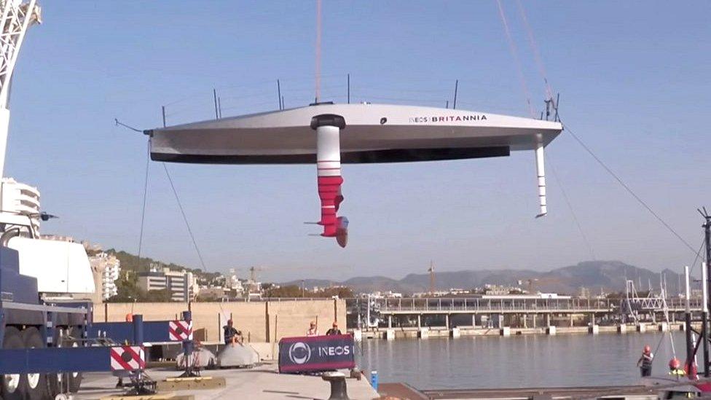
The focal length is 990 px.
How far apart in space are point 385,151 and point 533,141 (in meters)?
3.49

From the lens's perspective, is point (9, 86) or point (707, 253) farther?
point (9, 86)

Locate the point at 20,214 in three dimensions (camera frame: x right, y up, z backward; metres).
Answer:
(-6.07, -0.26, -17.98)

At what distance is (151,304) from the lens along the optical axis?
54.2 meters

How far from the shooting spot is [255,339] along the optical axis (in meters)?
52.1

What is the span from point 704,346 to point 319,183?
38.8 ft

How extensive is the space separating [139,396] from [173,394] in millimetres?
1597

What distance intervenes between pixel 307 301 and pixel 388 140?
31.7 metres

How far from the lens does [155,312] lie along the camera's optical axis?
5381 centimetres

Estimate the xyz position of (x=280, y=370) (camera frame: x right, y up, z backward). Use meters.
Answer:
(-1.99, -4.49, -26.14)

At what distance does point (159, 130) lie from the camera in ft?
73.2

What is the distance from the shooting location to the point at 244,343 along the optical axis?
1555 inches

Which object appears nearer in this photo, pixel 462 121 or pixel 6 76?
pixel 462 121

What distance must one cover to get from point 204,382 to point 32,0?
31.2 metres

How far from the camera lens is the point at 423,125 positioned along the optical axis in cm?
2169

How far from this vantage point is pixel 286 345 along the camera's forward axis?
2594 centimetres

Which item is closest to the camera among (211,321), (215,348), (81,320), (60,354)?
(60,354)

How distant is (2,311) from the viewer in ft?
47.5

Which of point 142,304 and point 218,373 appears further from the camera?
point 142,304

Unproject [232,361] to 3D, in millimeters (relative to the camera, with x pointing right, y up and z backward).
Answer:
(-3547, -4646, -28500)

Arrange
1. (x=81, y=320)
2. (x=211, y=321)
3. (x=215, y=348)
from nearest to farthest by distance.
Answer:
(x=81, y=320), (x=215, y=348), (x=211, y=321)

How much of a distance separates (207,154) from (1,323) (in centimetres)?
946

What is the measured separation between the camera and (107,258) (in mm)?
53031
